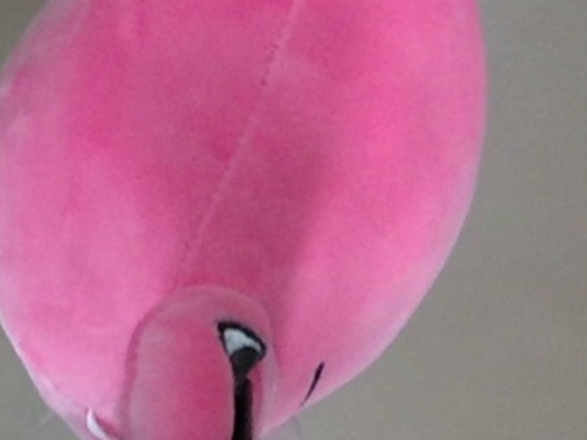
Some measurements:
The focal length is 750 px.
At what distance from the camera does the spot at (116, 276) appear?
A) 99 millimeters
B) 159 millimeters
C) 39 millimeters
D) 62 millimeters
B) 159 millimeters
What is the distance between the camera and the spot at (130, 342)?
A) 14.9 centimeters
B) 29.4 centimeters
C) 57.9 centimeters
A) 14.9 centimeters
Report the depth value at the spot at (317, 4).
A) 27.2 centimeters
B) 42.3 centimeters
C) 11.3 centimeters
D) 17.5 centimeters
D) 17.5 centimeters
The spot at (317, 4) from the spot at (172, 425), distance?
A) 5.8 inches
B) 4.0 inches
B) 4.0 inches
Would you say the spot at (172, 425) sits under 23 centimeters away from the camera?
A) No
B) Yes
B) Yes
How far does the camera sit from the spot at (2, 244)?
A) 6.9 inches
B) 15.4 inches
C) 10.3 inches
A) 6.9 inches
